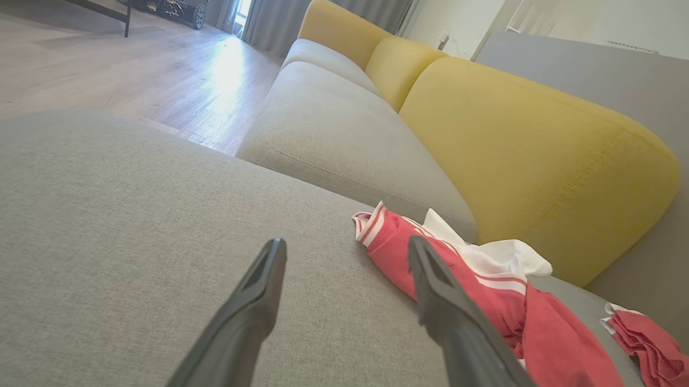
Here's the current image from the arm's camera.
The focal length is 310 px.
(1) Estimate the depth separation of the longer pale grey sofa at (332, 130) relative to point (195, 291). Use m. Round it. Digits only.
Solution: 0.50
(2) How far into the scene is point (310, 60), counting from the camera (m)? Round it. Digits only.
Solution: 1.66
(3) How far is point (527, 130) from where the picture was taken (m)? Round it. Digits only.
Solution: 0.75
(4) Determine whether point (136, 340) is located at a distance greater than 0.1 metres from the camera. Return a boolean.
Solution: true
